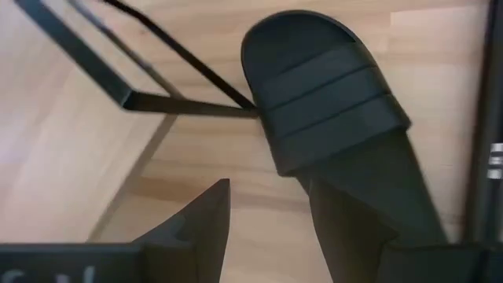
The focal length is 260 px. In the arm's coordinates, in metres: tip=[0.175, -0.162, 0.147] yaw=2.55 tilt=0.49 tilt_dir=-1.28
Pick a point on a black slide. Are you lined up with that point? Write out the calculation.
Black slide: pixel (335, 122)
Spot straight below the gripper: (309, 161)
Gap right in the picture ≈ 0.019 m
Gap up in the picture ≈ 0.031 m
Picture right, in the arm's axes = (cos(yaw), sin(yaw)) = (cos(2.55), sin(2.55)) = (-0.830, 0.558)
Picture up, in the arm's axes = (-sin(yaw), cos(yaw)) = (-0.558, -0.830)
Move = gap right * picture right + gap up * picture up = 0.019 * (-0.830, 0.558) + 0.031 * (-0.558, -0.830) = (-0.033, -0.015) m
New position = tip + move = (0.175, -0.162) + (-0.033, -0.015) = (0.142, -0.177) m
Distance to move = sqrt((-0.033)^2 + (-0.015)^2) = 0.036 m
Lined up (within 0.02 m)? 0.036 >= 0.02, so no
